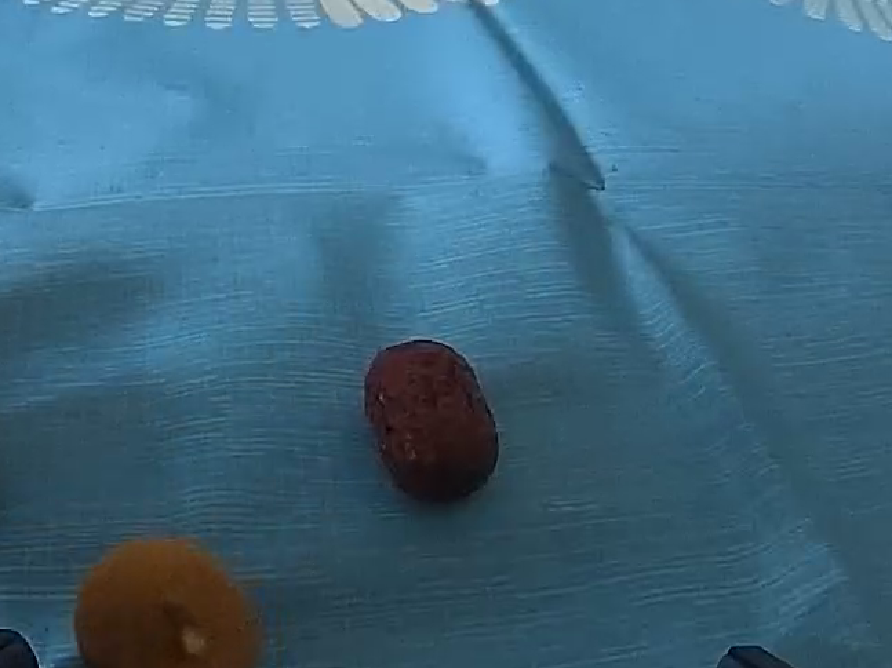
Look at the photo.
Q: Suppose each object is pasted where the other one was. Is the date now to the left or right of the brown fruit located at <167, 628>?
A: left
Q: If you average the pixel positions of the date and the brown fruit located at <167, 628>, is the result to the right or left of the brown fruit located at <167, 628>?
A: right
